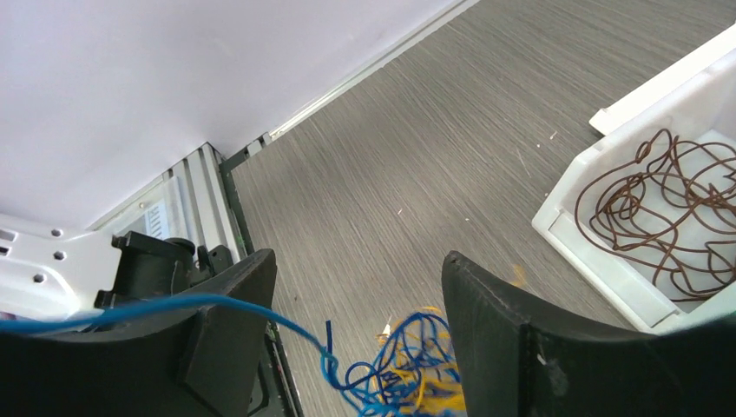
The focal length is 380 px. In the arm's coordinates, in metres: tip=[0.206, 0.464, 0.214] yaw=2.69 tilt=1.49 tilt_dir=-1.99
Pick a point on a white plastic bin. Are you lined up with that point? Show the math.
White plastic bin: pixel (696, 110)
Where the gripper would land, going straight down: (450, 365)
Error right in the picture ≈ 0.211 m
Error up in the picture ≈ 0.143 m
Picture right, in the arm's axes = (cos(yaw), sin(yaw)) = (cos(2.69), sin(2.69)) = (-0.900, 0.436)
Picture up, in the arm's axes = (-sin(yaw), cos(yaw)) = (-0.436, -0.900)
Move = error right · picture right + error up · picture up = 0.211 · (-0.900, 0.436) + 0.143 · (-0.436, -0.900) = (-0.252, -0.037) m
Target = tip + move = (0.206, 0.464) + (-0.252, -0.037) = (-0.046, 0.427) m
Length of the move = √((-0.252)² + (-0.037)²) = 0.255 m
Lined up (within 0.02 m)? 0.255 ≥ 0.02, so no
